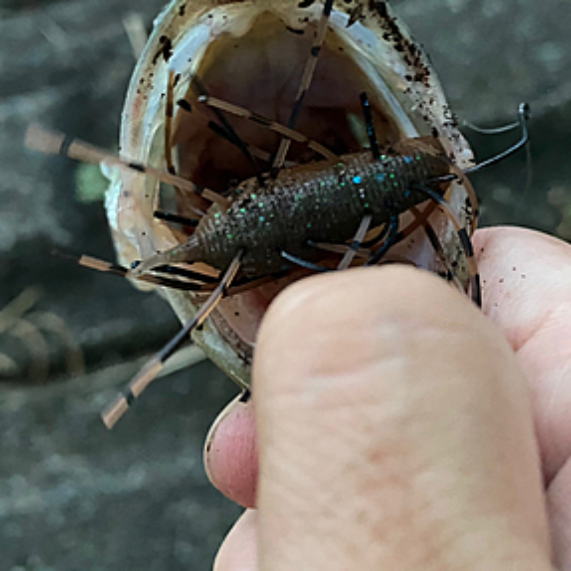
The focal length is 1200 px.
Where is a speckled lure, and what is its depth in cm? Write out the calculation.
Location: (277, 150)
Edges: (106, 424), (388, 6)
Apparent size = √((388 - 106)² + (424 - 6)²) = 504 px
True size ≈ 4.9 cm
Depth = focal length · true size / apparent size = 1200 · 4.9 / 504 = 11.7 cm
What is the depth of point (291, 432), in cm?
8.9
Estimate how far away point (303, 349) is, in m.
0.09
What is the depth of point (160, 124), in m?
0.12
